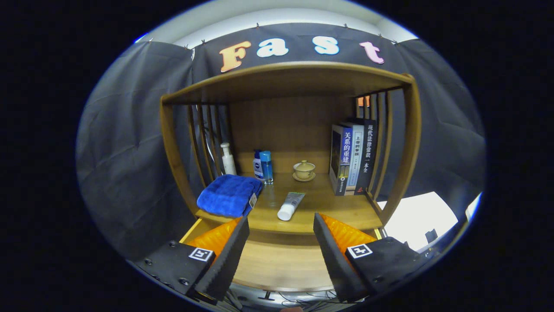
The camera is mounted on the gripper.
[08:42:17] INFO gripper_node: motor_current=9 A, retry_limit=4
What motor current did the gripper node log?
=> 9 A
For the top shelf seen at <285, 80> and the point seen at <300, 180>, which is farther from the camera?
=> The point seen at <300, 180> is further away.
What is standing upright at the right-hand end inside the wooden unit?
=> It is a small row of books.
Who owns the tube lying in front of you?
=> I can't tell who owns it from the photo.
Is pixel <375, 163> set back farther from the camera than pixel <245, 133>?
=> no
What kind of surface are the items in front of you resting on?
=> They are resting on a wooden shelf.
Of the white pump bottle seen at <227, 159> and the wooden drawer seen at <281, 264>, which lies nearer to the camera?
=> The wooden drawer is nearer.
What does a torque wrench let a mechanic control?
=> It lets a mechanic control how tightly a bolt or nut is turned.
